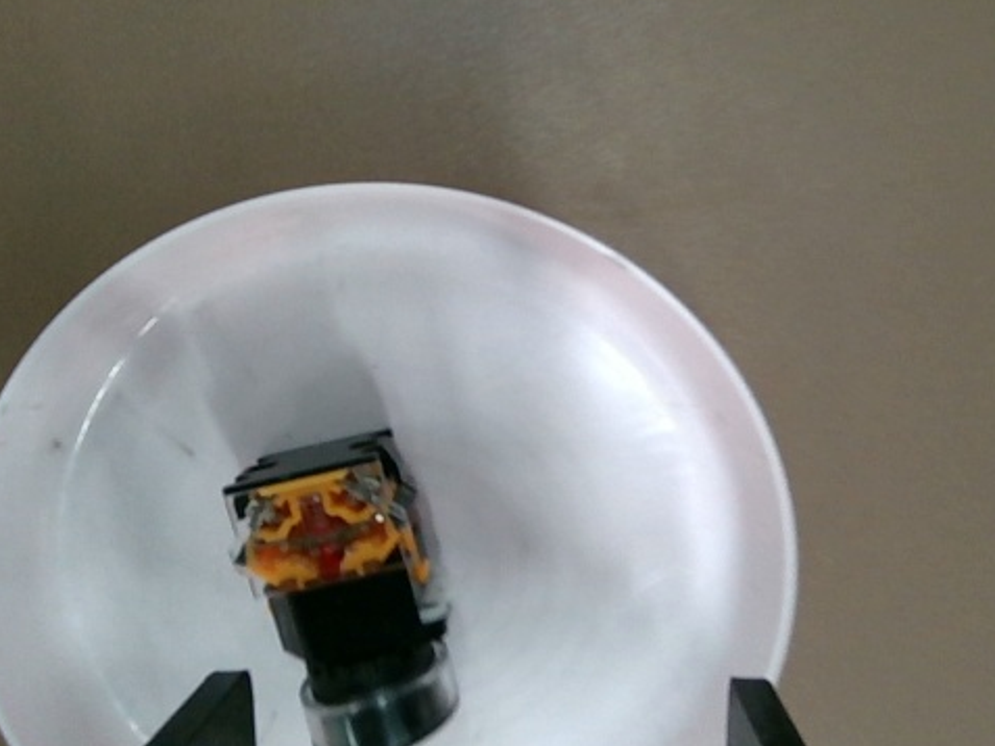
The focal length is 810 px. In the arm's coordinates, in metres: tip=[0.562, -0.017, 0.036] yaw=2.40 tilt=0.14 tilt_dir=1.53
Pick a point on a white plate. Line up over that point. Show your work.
White plate: at (585, 442)
Going straight down, the gripper lands at: (492, 611)
Offset right in the image ≈ 0.023 m
Offset up in the image ≈ 0.043 m
Image right, in the arm's axes = (cos(yaw), sin(yaw)) = (cos(2.40), sin(2.40)) = (-0.737, 0.675)
Image up, in the arm's axes = (-sin(yaw), cos(yaw)) = (-0.675, -0.737)
Move = offset right · image right + offset up · image up = 0.023 · (-0.737, 0.675) + 0.043 · (-0.675, -0.737) = (-0.046, -0.016) m
Target = tip + move = (0.562, -0.017) + (-0.046, -0.016) = (0.516, -0.033) m
Length of the move = √((-0.046)² + (-0.016)²) = 0.049 m
Lined up to begin with (within 0.02 m)? 0.049 ≥ 0.02, so no
